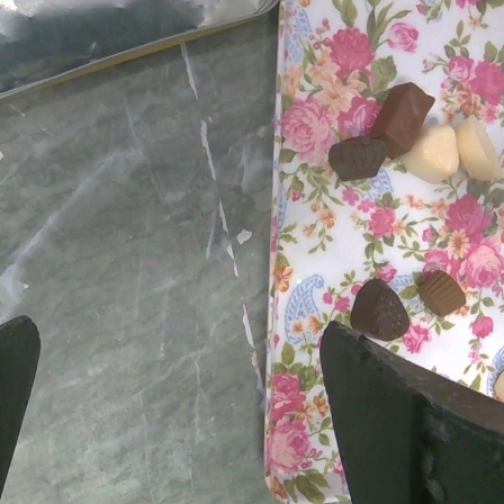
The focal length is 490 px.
- In a top-to-bottom list of what's in the photo, would the dark block at column 402, row 115 be placed after the dark heart? Format: JSON
- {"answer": "no"}
- Measuring the tan ridged cup's sideways offset from the gripper along the camera's right-to-left axis, is it negative or positive? Format: JSON
- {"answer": "negative"}
